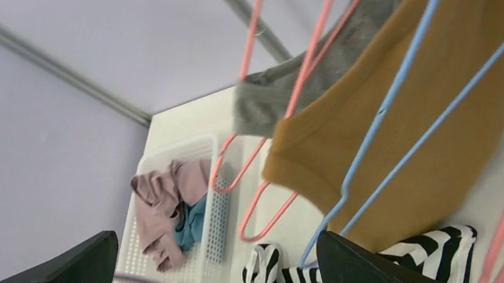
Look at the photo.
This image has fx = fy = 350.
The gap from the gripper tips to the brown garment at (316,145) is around 15 centimetres.
